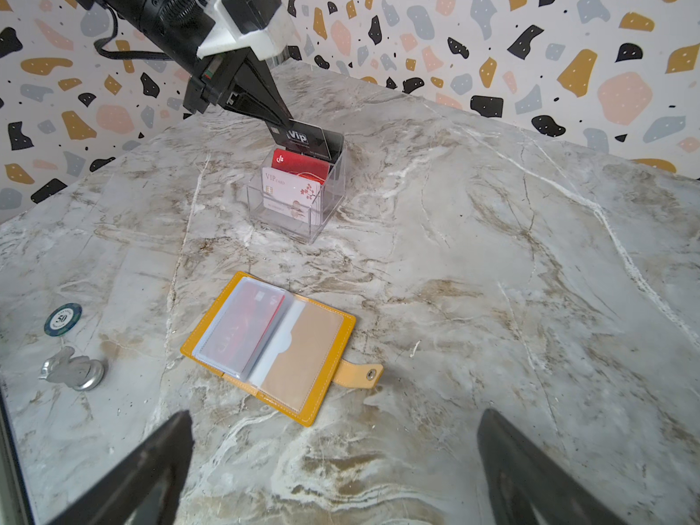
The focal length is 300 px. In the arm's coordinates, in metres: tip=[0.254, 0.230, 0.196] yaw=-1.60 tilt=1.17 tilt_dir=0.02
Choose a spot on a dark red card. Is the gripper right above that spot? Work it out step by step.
Dark red card: pixel (304, 170)
Where the gripper would land: (361, 485)
Gap right in the picture ≈ -0.051 m
Gap up in the picture ≈ 0.311 m
Picture right, in the arm's axes = (cos(yaw), sin(yaw)) = (cos(-1.60), sin(-1.60)) = (-0.029, -1.000)
Picture up, in the arm's axes = (-sin(yaw), cos(yaw)) = (1.000, -0.029)
Move = gap right × picture right + gap up × picture up = -0.051 × (-0.029, -1.000) + 0.311 × (1.000, -0.029) = (0.312, 0.042) m
Goal = tip + move = (0.254, 0.230) + (0.312, 0.042) = (0.566, 0.272) m
Distance to move = √(0.312² + 0.042²) = 0.315 m
Lined up (within 0.02 m)? 0.315 ≥ 0.02, so no
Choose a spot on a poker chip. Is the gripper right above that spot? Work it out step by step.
Poker chip: pixel (63, 319)
Where the gripper would land: (361, 485)
Gap right in the picture ≈ -0.343 m
Gap up in the picture ≈ 0.156 m
Picture right, in the arm's axes = (cos(yaw), sin(yaw)) = (cos(-1.60), sin(-1.60)) = (-0.029, -1.000)
Picture up, in the arm's axes = (-sin(yaw), cos(yaw)) = (1.000, -0.029)
Move = gap right × picture right + gap up × picture up = -0.343 × (-0.029, -1.000) + 0.156 × (1.000, -0.029) = (0.166, 0.338) m
Goal = tip + move = (0.254, 0.230) + (0.166, 0.338) = (0.420, 0.568) m
Distance to move = √(0.166² + 0.338²) = 0.377 m
Lined up (within 0.02 m)? 0.377 ≥ 0.02, so no
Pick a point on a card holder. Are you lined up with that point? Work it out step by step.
Card holder: pixel (308, 352)
Where the gripper would land: (361, 485)
Gap right in the picture ≈ -0.044 m
Gap up in the picture ≈ 0.099 m
Picture right, in the arm's axes = (cos(yaw), sin(yaw)) = (cos(-1.60), sin(-1.60)) = (-0.029, -1.000)
Picture up, in the arm's axes = (-sin(yaw), cos(yaw)) = (1.000, -0.029)
Move = gap right × picture right + gap up × picture up = -0.044 × (-0.029, -1.000) + 0.099 × (1.000, -0.029) = (0.100, 0.041) m
Goal = tip + move = (0.254, 0.230) + (0.100, 0.041) = (0.354, 0.271) m
Distance to move = √(0.100² + 0.041²) = 0.108 m
Lined up (within 0.02 m)? 0.108 ≥ 0.02, so no
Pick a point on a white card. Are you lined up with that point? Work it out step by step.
White card: pixel (292, 196)
Where the gripper would land: (361, 485)
Gap right in the picture ≈ -0.069 m
Gap up in the picture ≈ 0.285 m
Picture right, in the arm's axes = (cos(yaw), sin(yaw)) = (cos(-1.60), sin(-1.60)) = (-0.029, -1.000)
Picture up, in the arm's axes = (-sin(yaw), cos(yaw)) = (1.000, -0.029)
Move = gap right × picture right + gap up × picture up = -0.069 × (-0.029, -1.000) + 0.285 × (1.000, -0.029) = (0.287, 0.061) m
Goal = tip + move = (0.254, 0.230) + (0.287, 0.061) = (0.541, 0.291) m
Distance to move = √(0.287² + 0.061²) = 0.293 m
Lined up (within 0.02 m)? 0.293 ≥ 0.02, so no
